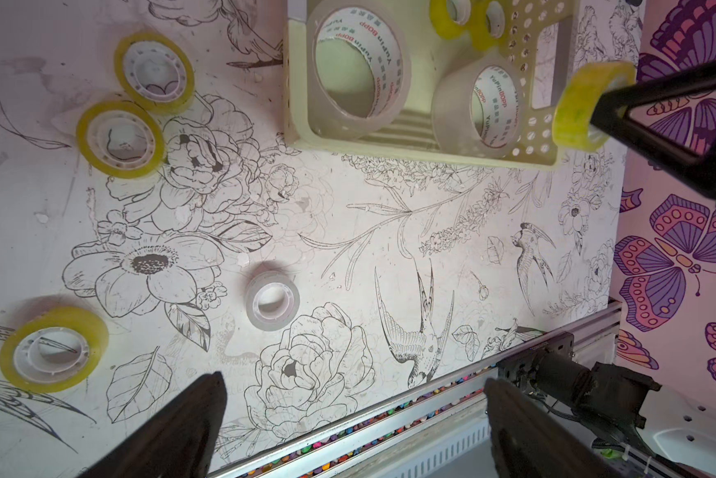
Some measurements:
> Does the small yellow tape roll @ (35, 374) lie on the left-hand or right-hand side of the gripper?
Hmm, left.
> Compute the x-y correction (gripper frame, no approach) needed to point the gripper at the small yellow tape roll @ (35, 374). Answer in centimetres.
You'd move 21.0 centimetres left and 7.1 centimetres down.
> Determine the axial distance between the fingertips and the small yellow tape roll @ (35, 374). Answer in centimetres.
6.1 centimetres forward.
